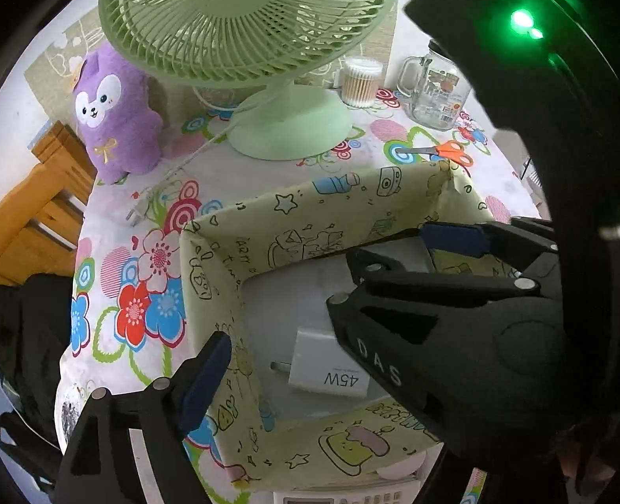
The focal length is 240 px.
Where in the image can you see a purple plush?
(111, 112)

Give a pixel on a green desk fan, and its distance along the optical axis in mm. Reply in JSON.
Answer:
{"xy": [286, 124], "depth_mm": 275}

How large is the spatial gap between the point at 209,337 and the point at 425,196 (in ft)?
0.563

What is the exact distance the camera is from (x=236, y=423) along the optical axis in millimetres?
96

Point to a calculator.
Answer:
(339, 497)

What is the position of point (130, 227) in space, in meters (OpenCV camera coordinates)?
(-0.227, -0.035, 0.245)

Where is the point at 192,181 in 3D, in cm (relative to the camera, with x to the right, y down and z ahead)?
(-14.6, -9.1, 26.8)

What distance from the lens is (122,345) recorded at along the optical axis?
0.187 meters

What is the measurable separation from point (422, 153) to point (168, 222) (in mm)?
335

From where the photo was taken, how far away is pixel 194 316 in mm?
109

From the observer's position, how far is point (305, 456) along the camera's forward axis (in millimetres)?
94

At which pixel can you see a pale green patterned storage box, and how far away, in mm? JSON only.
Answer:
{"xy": [309, 215], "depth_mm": 148}

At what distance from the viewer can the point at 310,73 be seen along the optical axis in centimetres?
32.6

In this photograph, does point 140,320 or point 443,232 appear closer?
point 443,232

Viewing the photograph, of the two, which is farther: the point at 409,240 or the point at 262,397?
the point at 409,240

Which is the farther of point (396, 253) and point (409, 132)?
point (409, 132)

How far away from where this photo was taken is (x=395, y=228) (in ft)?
0.648

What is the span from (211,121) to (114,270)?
0.259 meters

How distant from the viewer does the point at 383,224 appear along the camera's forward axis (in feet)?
0.596

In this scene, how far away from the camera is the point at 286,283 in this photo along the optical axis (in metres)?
0.204

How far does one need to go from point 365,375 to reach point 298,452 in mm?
69
